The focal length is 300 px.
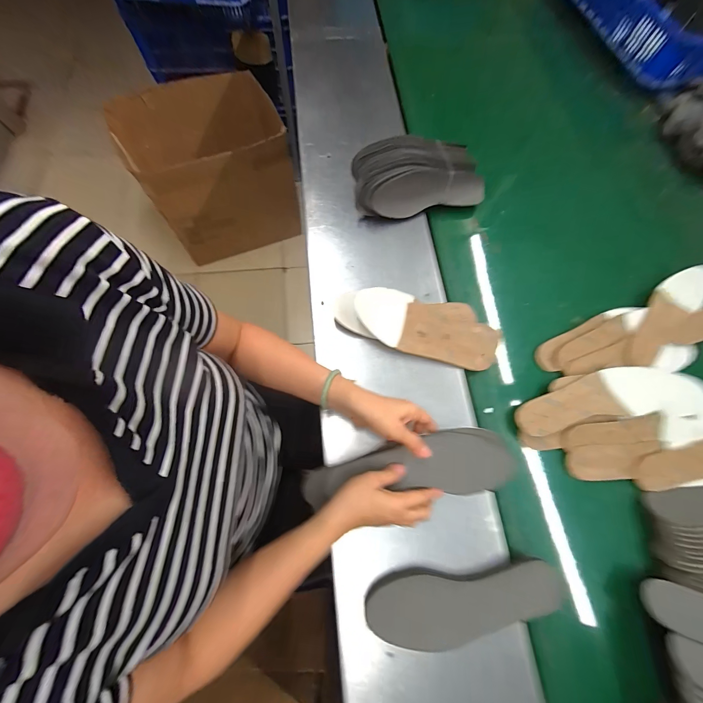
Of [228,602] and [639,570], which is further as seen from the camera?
[639,570]

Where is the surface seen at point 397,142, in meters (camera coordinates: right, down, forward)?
(0.088, -0.399, 0.567)

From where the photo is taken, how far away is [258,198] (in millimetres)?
1222

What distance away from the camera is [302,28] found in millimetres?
843

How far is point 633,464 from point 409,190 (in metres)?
0.608

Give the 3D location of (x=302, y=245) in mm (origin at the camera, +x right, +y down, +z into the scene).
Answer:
(-235, -507, 1431)

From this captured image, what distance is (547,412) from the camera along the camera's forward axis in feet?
1.609

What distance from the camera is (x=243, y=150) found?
3.464ft

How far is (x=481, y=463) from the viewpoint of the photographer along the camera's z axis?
0.420m

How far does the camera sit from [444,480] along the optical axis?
1.387 ft

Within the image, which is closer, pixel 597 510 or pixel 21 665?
pixel 21 665

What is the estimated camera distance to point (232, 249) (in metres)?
1.363

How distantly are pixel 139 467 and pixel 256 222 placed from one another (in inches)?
50.74

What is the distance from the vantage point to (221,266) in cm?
140.3

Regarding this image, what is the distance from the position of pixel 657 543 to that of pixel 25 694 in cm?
70.1

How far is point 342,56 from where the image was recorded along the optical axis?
79.8 cm

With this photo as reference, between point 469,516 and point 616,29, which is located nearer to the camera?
point 469,516

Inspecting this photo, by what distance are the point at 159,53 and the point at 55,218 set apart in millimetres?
1573

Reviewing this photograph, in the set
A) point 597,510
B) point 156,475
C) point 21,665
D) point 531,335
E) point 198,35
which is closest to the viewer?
point 21,665

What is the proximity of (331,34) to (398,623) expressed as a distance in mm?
1313

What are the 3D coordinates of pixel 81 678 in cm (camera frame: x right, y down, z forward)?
(-16.5, 20.0, 18.2)

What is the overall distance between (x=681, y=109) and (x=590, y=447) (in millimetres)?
905

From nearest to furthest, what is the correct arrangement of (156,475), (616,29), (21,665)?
1. (21,665)
2. (156,475)
3. (616,29)
